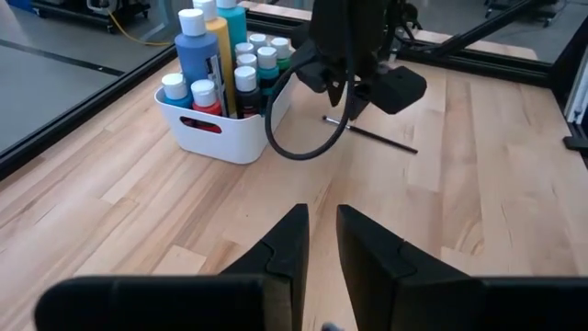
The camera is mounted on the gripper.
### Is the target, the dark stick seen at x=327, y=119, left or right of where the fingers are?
right

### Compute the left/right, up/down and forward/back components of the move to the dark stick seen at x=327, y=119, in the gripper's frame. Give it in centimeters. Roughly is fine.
right by 4 centimeters; down by 4 centimeters; forward by 39 centimeters

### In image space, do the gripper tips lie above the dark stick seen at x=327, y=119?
no

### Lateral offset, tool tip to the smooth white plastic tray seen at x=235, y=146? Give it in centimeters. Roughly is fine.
left by 9 centimeters

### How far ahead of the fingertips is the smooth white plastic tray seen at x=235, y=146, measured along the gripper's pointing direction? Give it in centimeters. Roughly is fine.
27 centimeters

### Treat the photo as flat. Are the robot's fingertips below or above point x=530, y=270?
above

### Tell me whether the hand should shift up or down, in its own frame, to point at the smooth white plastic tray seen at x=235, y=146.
down

